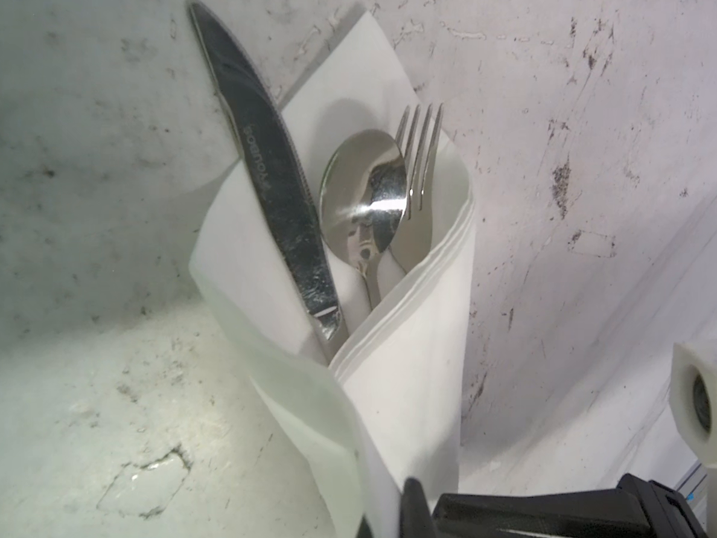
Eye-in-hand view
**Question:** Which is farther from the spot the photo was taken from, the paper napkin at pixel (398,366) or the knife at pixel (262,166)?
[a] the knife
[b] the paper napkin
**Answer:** [b]

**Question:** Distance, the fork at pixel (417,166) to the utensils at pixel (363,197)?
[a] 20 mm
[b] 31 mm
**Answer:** [b]

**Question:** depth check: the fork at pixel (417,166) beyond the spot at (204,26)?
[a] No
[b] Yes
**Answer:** [b]

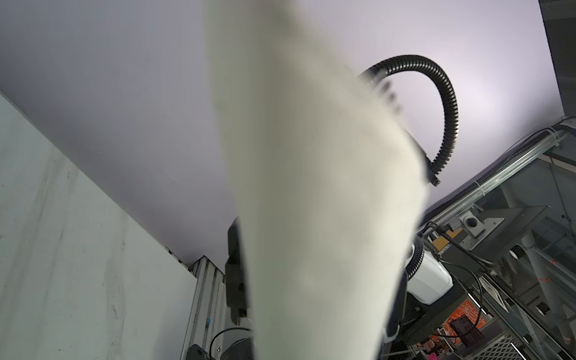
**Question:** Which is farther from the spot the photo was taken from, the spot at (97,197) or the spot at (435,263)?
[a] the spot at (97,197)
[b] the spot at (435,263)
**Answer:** [a]

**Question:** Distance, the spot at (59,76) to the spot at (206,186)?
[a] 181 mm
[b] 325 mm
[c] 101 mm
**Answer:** [b]

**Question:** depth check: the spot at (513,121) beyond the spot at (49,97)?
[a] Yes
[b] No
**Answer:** [a]

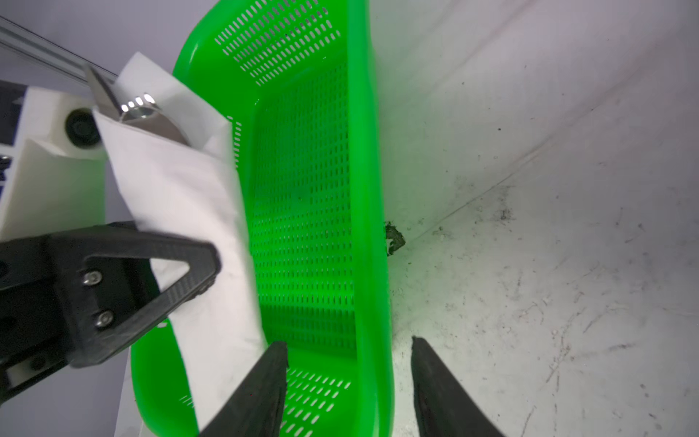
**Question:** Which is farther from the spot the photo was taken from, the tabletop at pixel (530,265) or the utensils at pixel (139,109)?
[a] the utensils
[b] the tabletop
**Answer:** [b]

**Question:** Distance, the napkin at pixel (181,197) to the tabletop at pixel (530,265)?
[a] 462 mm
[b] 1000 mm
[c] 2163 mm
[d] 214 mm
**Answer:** [d]

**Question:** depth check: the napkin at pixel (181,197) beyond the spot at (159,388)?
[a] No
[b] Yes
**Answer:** [a]

